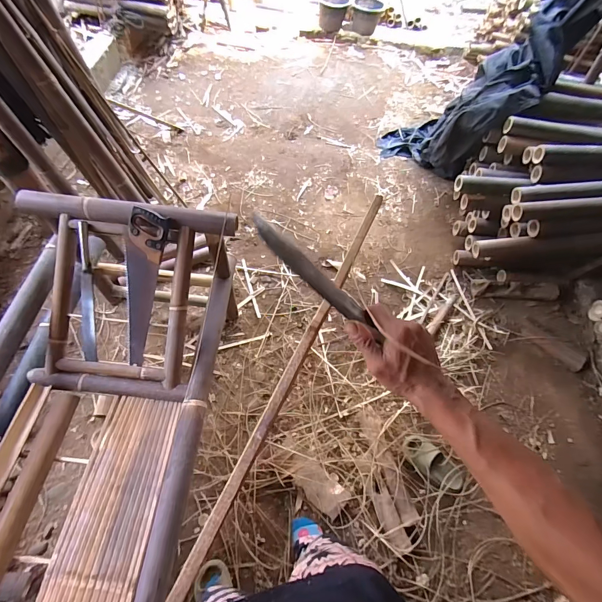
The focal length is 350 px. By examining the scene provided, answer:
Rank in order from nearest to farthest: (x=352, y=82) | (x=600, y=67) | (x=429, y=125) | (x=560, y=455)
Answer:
(x=560, y=455) < (x=600, y=67) < (x=429, y=125) < (x=352, y=82)

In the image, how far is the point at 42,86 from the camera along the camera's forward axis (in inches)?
44.22

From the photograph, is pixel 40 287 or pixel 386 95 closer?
pixel 40 287

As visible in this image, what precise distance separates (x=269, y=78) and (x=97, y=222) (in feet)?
6.637

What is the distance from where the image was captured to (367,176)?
6.595 feet

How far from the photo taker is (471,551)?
116.5 centimetres

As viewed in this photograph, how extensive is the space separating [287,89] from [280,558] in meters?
2.650

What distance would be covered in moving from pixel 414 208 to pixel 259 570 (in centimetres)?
176.0

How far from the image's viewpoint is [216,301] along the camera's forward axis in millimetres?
1225

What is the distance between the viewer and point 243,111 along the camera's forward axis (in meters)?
2.263

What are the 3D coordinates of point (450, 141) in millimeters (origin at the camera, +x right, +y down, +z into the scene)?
(750, -802, 1709)

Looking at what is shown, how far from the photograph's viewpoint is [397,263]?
173.0 centimetres

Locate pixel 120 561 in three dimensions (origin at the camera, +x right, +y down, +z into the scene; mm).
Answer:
(-432, 622, 847)

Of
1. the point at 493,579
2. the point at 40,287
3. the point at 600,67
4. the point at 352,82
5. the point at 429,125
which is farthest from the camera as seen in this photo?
the point at 352,82

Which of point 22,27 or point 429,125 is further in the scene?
point 429,125

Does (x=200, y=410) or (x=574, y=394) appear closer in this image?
(x=200, y=410)

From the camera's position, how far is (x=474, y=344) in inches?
59.92

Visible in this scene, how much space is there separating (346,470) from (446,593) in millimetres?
447

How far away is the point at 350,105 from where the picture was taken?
233.6 centimetres

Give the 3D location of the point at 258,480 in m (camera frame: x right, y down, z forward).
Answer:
(-0.148, 0.625, 1.228)

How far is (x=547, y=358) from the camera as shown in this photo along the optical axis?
4.878 feet

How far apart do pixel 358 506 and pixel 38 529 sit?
3.326ft

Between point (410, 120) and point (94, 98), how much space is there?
188.2cm
